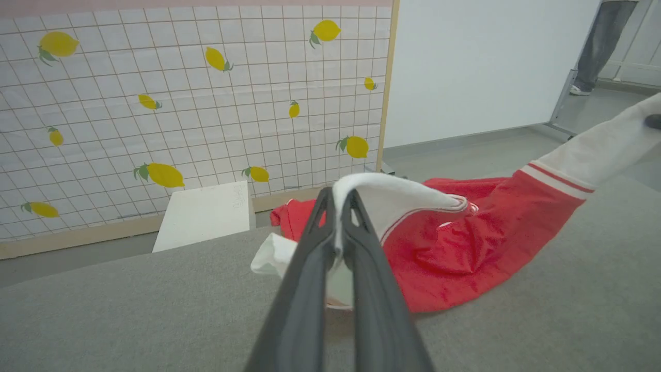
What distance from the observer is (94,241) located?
0.74 metres

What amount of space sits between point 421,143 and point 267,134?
758 millimetres

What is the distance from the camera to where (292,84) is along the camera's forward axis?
0.68m

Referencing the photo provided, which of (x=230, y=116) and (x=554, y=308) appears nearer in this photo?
(x=554, y=308)

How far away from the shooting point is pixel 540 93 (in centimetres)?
122.8

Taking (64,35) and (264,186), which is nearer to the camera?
(64,35)

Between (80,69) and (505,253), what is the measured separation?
82.7 centimetres

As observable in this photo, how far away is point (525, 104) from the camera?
1238 mm

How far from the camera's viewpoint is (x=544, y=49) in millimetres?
1088

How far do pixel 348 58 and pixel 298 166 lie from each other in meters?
0.35

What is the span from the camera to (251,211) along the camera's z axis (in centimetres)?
71.9

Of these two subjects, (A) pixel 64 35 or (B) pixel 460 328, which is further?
(A) pixel 64 35

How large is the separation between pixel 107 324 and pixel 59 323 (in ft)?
0.17

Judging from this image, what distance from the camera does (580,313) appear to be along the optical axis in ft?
0.72

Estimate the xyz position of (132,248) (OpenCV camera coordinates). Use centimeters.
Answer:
(-59.0, 21.6, 73.3)

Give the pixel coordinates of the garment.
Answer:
(464, 243)

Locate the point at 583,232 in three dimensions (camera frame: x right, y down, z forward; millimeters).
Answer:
(328, 72, 308)

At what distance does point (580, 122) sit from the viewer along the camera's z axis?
1.26m
